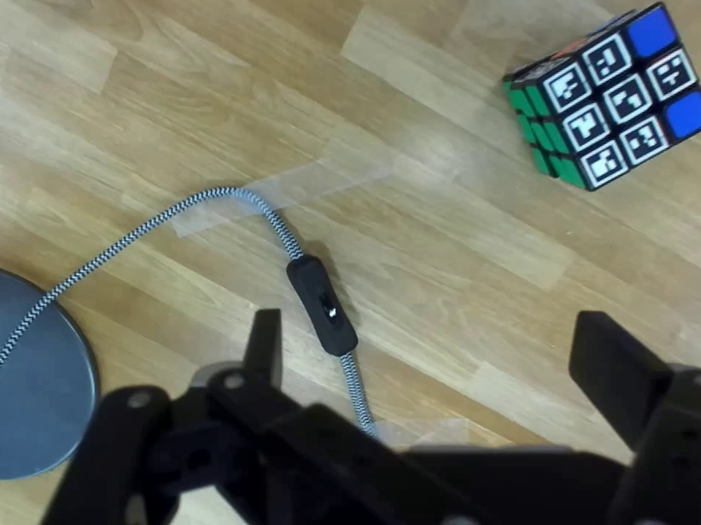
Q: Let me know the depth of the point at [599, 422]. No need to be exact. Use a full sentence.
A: Along the camera's viewing axis, the point at [599, 422] is 323 millimetres out.
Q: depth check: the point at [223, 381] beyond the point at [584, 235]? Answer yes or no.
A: no
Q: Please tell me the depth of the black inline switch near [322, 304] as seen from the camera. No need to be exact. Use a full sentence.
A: The estimated depth of the black inline switch near [322, 304] from the camera is 288 millimetres.
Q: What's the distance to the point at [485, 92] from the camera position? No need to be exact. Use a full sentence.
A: The z-distance from the camera to the point at [485, 92] is 273 millimetres.
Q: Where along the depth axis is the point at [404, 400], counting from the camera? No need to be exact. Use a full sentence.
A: From the lens, the point at [404, 400] is about 323 millimetres away.
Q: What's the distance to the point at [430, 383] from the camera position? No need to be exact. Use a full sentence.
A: The camera sees the point at [430, 383] at a depth of 319 millimetres.
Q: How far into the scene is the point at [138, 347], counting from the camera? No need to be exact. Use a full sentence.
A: Measured from the camera, the point at [138, 347] is 314 millimetres away.
